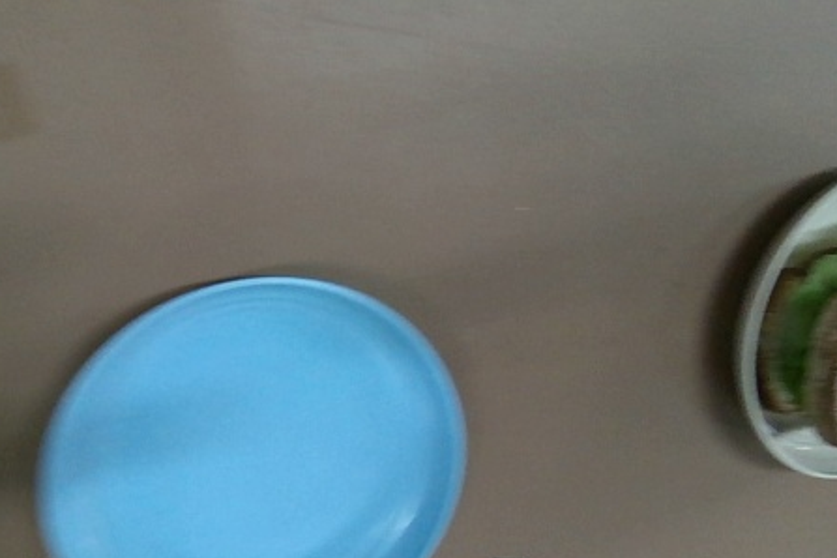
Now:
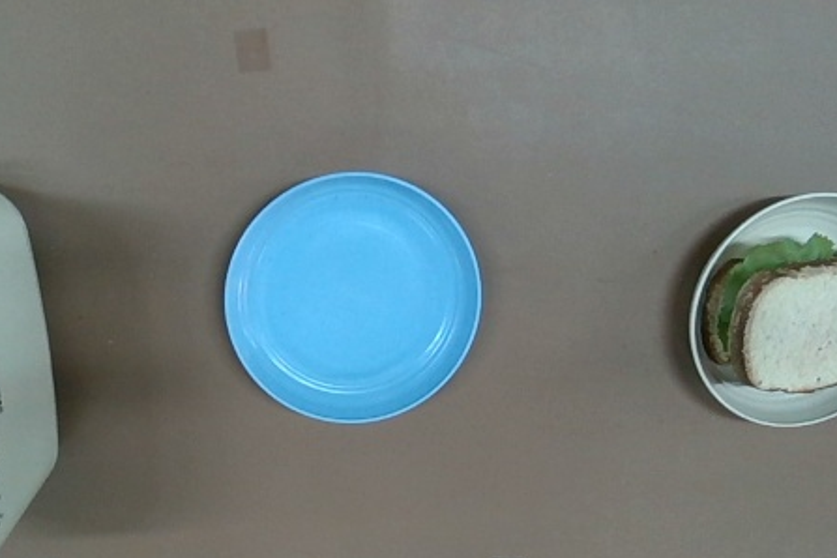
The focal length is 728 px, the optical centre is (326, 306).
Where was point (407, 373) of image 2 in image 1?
[367, 548]
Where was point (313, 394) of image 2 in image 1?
out of view
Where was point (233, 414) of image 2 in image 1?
out of view
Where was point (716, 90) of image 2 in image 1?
[732, 36]
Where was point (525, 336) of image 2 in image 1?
[522, 443]
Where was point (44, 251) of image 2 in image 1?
out of view
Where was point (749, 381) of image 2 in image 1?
out of view
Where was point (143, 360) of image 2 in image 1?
out of view
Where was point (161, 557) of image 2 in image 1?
out of view
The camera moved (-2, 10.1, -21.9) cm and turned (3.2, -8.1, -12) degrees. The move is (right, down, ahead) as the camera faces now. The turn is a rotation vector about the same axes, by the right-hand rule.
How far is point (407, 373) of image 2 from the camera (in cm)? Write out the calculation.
Same point in image 1: (367, 548)
Lens distortion: small
Without the rotation = (367, 548) rotated by (-3.2, 8.1, 12) degrees = (415, 612)
Shift in y = 612 - 373 = 239 px
Pixels from centre = 612 - 306 = 306 px
Depth = (focal length * move down - pixels from centre * move ahead) / shift = (728 * 10.1 - 306 * (-21.9)) / 239 = (7352.8 - (-6701.4)) / 239 = 14054.2 / 239 = 58.8 cm
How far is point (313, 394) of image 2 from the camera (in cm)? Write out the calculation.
Same point in image 1: out of view, so can't triangulate
Depth ~ 58.6 cm
